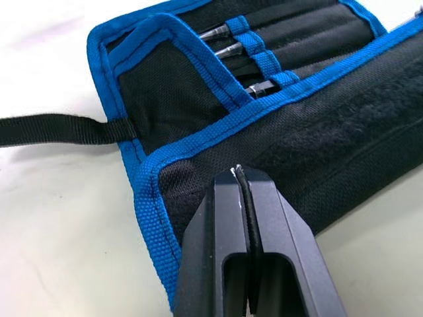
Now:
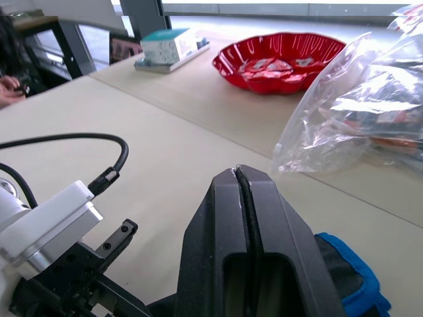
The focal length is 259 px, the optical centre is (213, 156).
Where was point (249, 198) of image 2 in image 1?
on the gripper
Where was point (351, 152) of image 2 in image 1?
out of view
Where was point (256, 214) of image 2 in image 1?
on the gripper
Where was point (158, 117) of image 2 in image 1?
out of view
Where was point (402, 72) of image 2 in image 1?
out of view
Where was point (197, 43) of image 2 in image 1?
out of view
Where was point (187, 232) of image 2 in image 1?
on the gripper
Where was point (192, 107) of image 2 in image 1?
out of view
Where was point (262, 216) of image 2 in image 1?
on the gripper
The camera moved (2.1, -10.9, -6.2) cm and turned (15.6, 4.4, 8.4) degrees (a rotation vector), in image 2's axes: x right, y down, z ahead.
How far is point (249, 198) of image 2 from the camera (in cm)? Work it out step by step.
In image 1: it moves with the camera, so can't triangulate
Depth by eye ≈ 7.2 cm
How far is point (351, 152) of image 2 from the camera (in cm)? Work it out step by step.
In image 1: out of view, so can't triangulate
Depth by eye ≈ 25.6 cm
